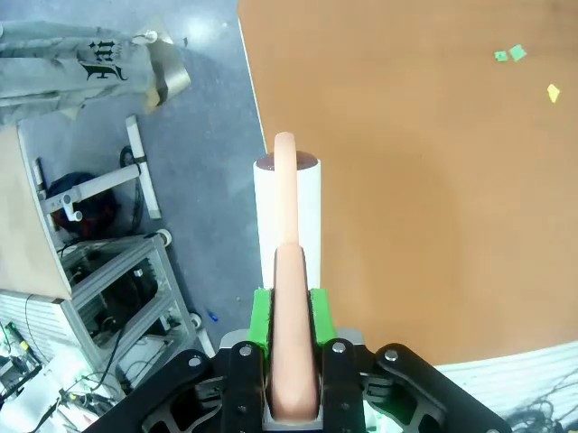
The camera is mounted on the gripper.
I want to know how far the point at 263,210 is from the camera. In centimetres, please. No need to be exact.
Answer: Around 19 cm
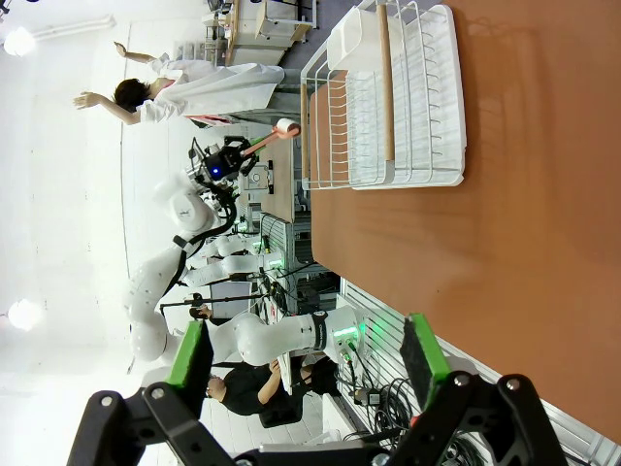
I want to know how far the point at 347,398 is from the camera. In centimetres, please. No need to be exact.
Answer: Around 124 cm
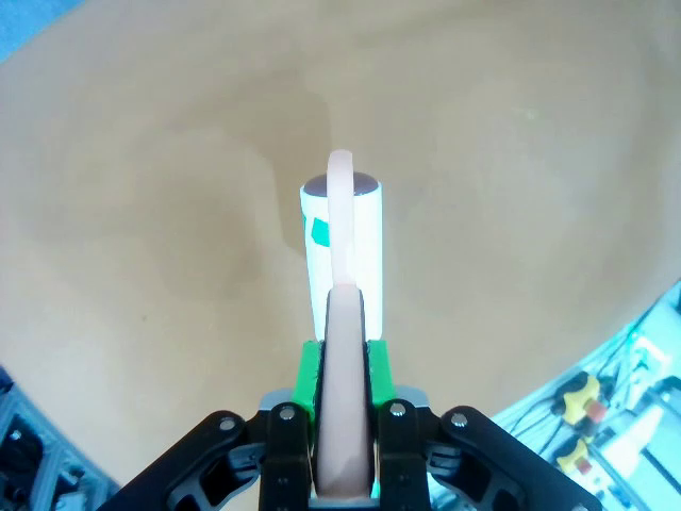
I want to know how far the point at 230,323 is from the camera. In centimetres, please. No need to be exact.
Answer: Around 32 cm
